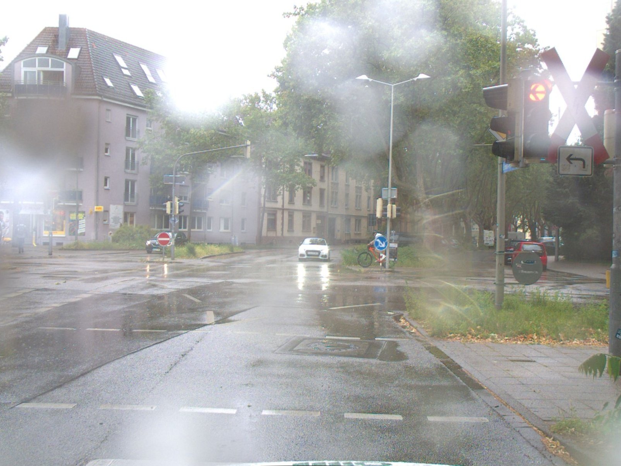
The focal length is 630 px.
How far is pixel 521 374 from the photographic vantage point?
23.2 feet

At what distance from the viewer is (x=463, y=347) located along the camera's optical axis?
847cm

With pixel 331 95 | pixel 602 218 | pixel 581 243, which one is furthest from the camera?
pixel 581 243

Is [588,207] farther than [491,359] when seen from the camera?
Yes

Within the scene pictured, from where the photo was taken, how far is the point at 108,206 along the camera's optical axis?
5383 centimetres

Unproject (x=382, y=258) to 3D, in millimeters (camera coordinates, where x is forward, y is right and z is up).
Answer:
(27739, 3176, -1080)

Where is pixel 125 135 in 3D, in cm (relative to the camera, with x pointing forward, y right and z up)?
(5532, -1638, 821)

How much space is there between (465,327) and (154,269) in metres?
22.3

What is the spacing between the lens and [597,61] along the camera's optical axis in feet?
23.0

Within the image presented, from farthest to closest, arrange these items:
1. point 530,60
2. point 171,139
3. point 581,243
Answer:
1. point 171,139
2. point 581,243
3. point 530,60

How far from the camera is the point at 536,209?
7.17 metres

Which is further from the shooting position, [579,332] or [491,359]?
[579,332]

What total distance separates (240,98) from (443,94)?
84.1 ft

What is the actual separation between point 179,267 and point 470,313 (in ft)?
69.9

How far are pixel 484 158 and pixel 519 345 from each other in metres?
2.81

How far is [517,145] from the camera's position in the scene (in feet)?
23.5

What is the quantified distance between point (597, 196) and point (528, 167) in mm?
37247

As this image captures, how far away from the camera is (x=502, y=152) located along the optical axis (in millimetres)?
7323

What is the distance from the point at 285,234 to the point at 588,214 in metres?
43.8

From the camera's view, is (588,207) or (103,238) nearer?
(588,207)

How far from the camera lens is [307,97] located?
110ft

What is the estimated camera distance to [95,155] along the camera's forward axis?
52608 millimetres

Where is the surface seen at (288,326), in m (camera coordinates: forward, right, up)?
(9.86, -0.35, -1.40)
